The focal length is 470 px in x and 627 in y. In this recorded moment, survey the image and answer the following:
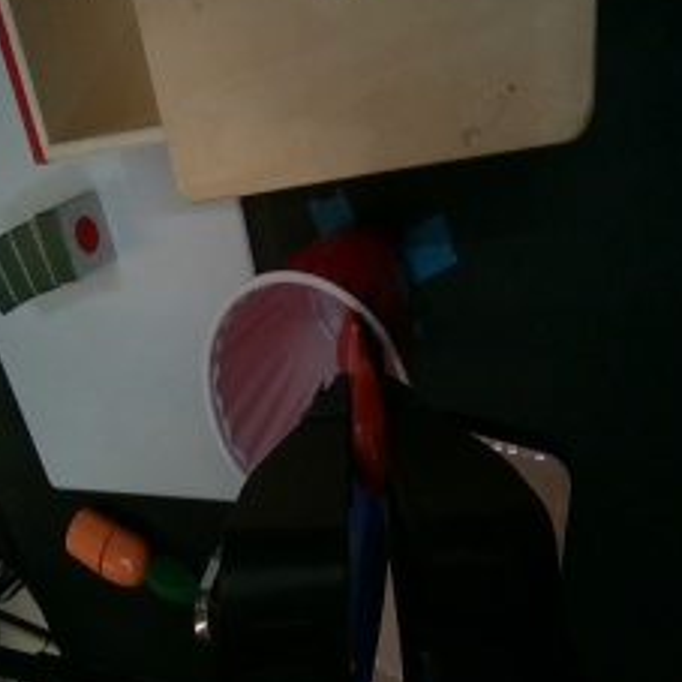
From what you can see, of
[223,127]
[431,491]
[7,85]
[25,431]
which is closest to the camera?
[431,491]

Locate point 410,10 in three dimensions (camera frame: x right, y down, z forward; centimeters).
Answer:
(2.3, -8.3, 15.7)

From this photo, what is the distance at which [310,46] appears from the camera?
0.170m

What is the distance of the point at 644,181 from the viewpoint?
9.78 inches

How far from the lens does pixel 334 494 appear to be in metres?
0.082

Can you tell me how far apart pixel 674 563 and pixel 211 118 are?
354 mm

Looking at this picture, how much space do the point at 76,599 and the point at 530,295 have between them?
546 millimetres

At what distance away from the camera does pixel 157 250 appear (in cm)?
34.7

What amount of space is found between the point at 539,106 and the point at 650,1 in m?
0.126

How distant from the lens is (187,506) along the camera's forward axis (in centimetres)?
43.0

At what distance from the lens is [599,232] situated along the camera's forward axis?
0.862 ft

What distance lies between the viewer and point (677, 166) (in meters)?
0.242

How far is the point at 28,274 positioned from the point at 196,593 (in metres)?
0.257

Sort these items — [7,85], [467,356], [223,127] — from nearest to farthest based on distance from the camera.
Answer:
[223,127]
[467,356]
[7,85]

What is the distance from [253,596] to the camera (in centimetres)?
7.1

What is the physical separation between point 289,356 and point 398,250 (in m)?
0.081

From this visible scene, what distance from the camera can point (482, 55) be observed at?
6.08 inches

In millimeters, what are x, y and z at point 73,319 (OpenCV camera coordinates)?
(-226, -13, 394)

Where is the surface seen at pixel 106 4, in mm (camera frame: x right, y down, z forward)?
(-131, -141, 260)

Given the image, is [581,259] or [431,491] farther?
[581,259]

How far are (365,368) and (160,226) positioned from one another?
0.850 ft

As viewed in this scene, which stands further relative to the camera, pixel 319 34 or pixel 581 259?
pixel 581 259

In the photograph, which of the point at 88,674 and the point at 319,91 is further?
the point at 88,674
